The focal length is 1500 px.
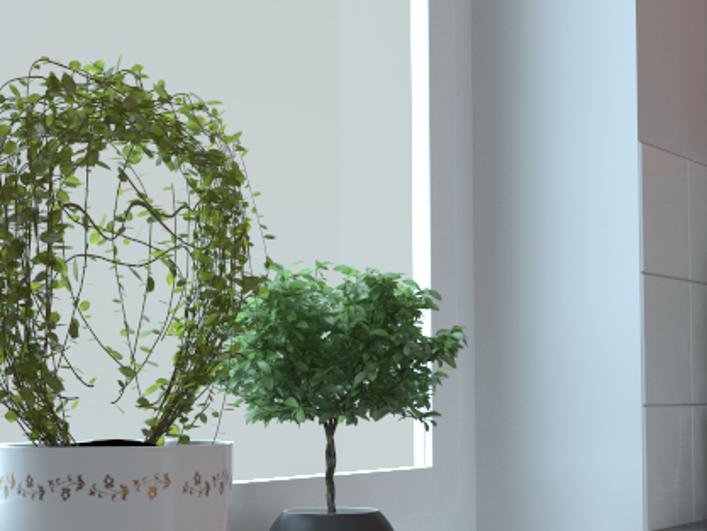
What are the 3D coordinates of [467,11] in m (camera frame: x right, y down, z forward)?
(0.17, -0.38, 2.28)

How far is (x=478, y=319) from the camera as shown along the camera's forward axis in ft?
7.38

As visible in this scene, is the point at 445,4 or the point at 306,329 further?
the point at 445,4

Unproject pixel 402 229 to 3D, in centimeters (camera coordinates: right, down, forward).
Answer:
(7, -5, 206)

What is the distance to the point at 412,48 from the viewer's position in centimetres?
212

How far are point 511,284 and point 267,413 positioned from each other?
0.72m

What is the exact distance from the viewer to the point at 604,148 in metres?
2.16

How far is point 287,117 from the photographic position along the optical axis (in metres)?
1.85

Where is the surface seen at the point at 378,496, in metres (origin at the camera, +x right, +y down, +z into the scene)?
(0.03, 0.30, 1.96)

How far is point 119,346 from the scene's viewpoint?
1.57 m

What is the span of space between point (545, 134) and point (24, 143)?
1.07m

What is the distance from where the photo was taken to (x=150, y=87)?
164cm

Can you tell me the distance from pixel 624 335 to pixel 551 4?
19.7 inches

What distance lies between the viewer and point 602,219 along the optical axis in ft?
7.05

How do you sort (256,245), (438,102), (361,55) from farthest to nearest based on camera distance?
1. (438,102)
2. (361,55)
3. (256,245)

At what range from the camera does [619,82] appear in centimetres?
215

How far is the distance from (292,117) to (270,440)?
1.30 ft

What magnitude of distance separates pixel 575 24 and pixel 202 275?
3.03 feet

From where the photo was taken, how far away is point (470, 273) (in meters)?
2.25

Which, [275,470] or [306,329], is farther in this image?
[275,470]

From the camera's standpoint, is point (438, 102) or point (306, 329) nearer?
point (306, 329)

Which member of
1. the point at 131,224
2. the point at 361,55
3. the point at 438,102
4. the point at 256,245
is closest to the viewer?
the point at 131,224

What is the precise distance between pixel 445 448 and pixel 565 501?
0.20 m
